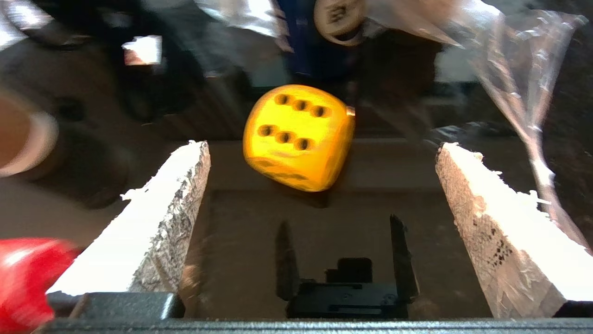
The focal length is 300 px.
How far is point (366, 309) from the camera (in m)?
0.172
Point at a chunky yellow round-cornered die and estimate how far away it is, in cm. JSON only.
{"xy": [298, 137], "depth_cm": 16.4}
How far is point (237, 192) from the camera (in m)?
0.211
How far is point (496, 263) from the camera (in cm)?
7.9
